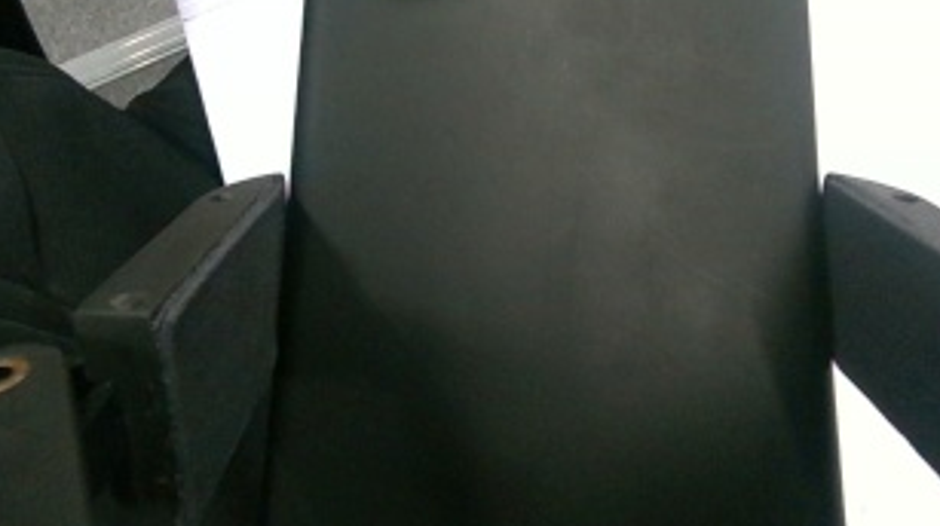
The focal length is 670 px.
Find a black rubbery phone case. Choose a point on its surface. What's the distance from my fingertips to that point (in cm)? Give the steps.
Where the fingertips would meet: pixel (540, 231), depth: about 11.2 cm
Black rubbery phone case: pixel (555, 386), depth: about 8.0 cm
Forward = object depth - fingertip depth = 8.0 - 11.2 = -3.2 cm
Right of the fingertips: about -0.1 cm
Down from the fingertips: about 1.7 cm
Distance = sqrt(forward^2 + right^2 + down^2) = sqrt((-3.2)^2 + (-0.1)^2 + 1.7^2) = 3.6 cm
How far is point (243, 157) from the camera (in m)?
0.25
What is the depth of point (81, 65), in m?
1.33
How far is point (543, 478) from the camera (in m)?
0.08
